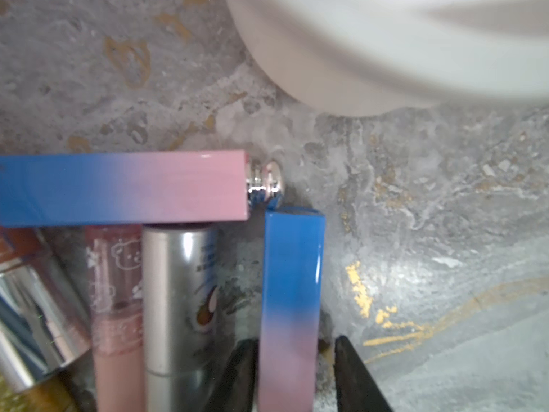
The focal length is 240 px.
I want to know how far the spot at pixel x=304, y=282 is from the camera. Use inches.
=> 2.8 inches
Depth to the spot at pixel x=466, y=210, please. Use inches.
=> 3.6 inches
Does the spot at pixel x=156, y=396 fall at a range of less than 1.9 inches from the camera?
=> no
How far is the spot at pixel x=128, y=403 from me, looking through this camera (inches)?
=> 3.4 inches
Check: the spot at pixel x=58, y=260 nearer than 2 inches to camera?
=> no
